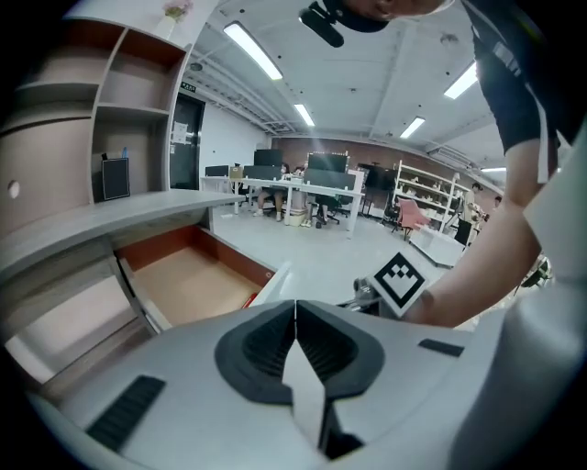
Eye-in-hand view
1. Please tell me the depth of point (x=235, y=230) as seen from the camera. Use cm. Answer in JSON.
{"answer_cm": 192.4}
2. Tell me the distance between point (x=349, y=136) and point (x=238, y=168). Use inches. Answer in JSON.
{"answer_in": 135.9}
